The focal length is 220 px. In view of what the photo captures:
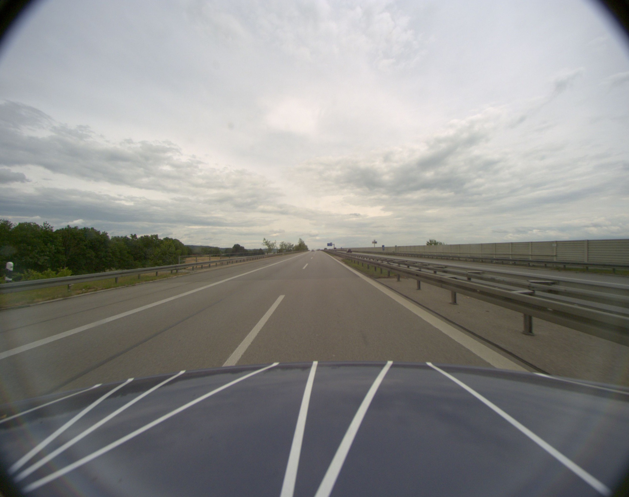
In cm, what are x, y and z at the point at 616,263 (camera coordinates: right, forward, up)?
(1946, 1427, -78)

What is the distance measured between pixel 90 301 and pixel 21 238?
266 ft

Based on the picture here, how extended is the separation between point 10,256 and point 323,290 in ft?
290

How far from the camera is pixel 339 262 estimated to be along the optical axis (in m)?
24.9

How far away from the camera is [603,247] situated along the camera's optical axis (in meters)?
14.9

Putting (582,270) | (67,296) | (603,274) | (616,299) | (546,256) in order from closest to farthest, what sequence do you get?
(616,299) < (67,296) < (603,274) < (582,270) < (546,256)

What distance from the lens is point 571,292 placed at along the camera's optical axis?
324 inches

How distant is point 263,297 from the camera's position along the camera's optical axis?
25.6 feet

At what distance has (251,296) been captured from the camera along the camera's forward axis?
26.3ft

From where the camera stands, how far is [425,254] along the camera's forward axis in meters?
36.6

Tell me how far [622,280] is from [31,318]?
2562 centimetres

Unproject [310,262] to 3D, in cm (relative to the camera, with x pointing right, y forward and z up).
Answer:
(-58, 2553, -137)

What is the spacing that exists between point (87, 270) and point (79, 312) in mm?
96270

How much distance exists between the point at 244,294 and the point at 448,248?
108 feet

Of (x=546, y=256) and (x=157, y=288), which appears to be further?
(x=546, y=256)

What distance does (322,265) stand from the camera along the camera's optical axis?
21309 millimetres

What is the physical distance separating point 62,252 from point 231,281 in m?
88.1

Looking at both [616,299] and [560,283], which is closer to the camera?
[616,299]

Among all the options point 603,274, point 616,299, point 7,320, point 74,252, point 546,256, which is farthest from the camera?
point 74,252

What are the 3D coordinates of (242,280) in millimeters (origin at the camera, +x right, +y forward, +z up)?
(-4125, 12409, -1642)

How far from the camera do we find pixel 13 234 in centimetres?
5321

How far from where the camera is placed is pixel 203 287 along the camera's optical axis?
33.7 ft

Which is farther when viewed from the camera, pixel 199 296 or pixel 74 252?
pixel 74 252
